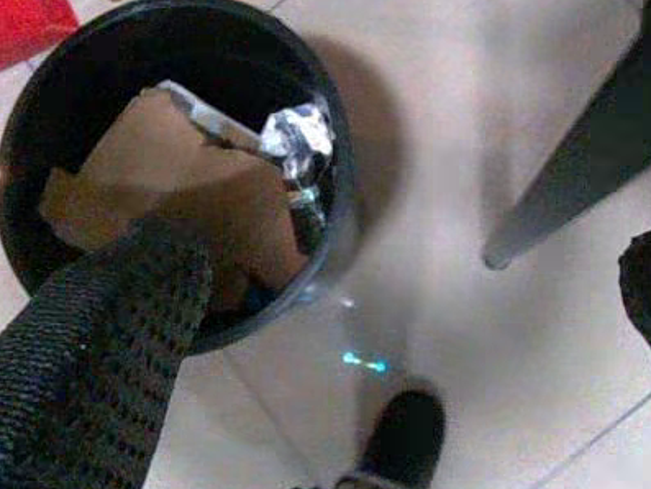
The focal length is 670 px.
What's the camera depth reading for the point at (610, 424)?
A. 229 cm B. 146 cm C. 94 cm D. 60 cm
D
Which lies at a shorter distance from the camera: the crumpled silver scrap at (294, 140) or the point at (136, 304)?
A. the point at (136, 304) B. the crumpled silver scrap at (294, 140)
A
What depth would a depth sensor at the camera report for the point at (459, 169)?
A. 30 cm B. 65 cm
B
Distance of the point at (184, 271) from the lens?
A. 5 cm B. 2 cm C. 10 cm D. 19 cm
C
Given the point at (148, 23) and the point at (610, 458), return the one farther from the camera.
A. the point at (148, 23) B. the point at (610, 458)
B
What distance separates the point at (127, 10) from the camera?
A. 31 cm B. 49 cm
B
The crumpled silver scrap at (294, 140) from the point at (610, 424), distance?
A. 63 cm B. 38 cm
B
